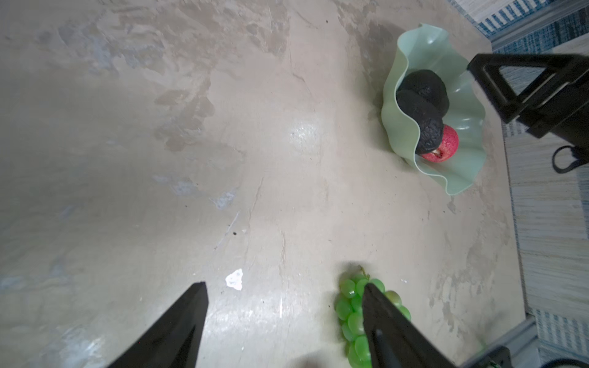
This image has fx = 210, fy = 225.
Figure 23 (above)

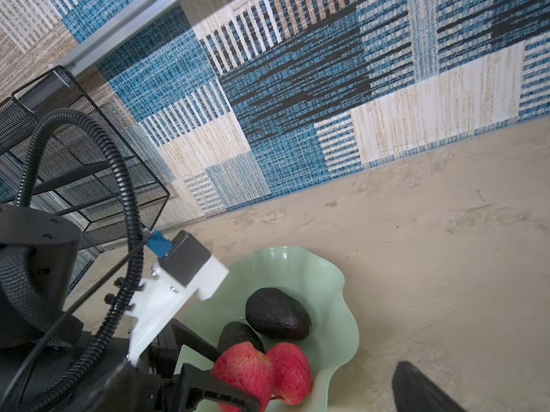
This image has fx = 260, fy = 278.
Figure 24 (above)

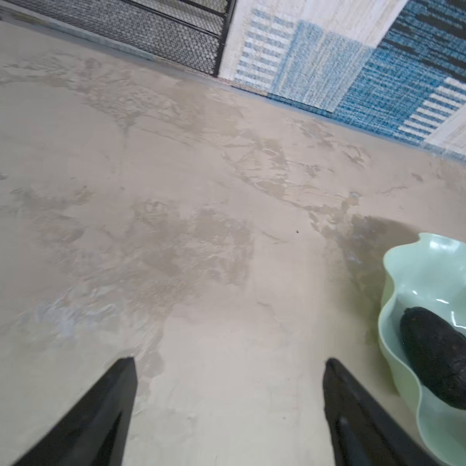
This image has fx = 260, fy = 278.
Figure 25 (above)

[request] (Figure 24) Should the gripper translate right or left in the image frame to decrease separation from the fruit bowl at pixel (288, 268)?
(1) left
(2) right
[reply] 2
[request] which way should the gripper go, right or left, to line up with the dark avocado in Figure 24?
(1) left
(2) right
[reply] 2
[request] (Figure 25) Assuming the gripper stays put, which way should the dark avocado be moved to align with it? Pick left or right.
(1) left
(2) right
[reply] 1
